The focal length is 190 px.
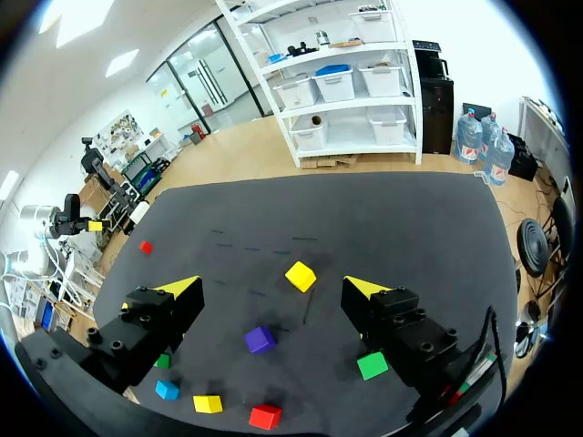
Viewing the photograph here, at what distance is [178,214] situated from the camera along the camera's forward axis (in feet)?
1.94

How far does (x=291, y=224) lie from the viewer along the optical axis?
0.38 metres

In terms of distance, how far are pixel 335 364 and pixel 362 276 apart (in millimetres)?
135

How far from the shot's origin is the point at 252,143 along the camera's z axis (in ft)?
8.75

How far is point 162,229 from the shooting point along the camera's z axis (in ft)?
1.88

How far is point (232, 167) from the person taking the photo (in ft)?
7.75

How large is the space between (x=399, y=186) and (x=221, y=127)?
4.26m

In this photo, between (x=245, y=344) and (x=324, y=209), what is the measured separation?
0.28 metres

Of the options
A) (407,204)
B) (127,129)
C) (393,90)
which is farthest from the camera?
(127,129)

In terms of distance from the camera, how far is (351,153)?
4.724 feet

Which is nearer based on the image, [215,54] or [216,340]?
[216,340]

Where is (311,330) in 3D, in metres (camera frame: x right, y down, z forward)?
(0.044, 0.165, 0.231)

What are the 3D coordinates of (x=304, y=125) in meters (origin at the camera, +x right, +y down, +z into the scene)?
(0.219, -0.757, 1.544)

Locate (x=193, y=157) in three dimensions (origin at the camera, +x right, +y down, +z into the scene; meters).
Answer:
(-1.687, -1.089, 3.421)

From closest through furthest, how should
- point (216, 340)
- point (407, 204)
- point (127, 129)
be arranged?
point (216, 340) < point (407, 204) < point (127, 129)

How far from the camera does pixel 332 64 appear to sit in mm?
1245

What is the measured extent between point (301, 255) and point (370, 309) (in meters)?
0.25

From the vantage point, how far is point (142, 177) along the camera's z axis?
3.39 metres

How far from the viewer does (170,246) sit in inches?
19.24

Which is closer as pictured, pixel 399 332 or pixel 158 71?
pixel 399 332

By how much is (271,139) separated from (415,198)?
7.979 ft

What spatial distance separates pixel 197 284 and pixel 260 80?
155.0 cm

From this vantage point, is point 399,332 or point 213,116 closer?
point 399,332
